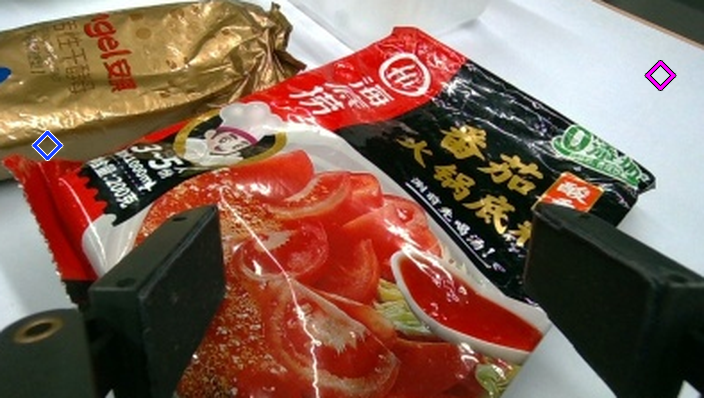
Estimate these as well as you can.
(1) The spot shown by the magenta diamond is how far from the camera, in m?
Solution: ~0.297 metres.
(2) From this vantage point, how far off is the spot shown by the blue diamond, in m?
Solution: ~0.141 metres.
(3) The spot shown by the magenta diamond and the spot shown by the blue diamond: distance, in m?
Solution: ~0.387 metres.
